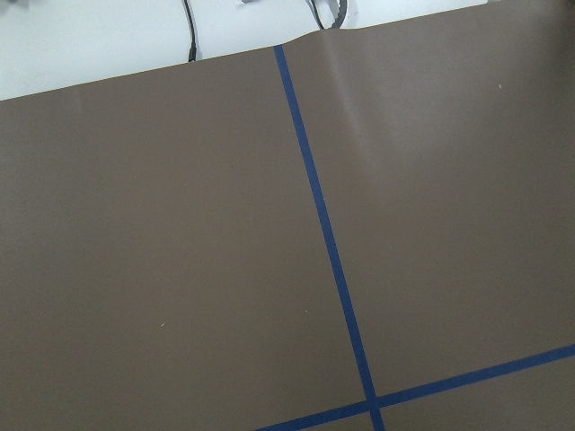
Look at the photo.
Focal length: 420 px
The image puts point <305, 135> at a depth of 46.4 cm.
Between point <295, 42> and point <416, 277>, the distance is 29.9 cm.
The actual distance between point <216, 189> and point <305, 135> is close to 11.6 cm.
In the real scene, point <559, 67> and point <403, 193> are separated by 24.8 cm, point to point.
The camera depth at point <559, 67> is 48.8 cm.
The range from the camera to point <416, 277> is 43.1 cm.
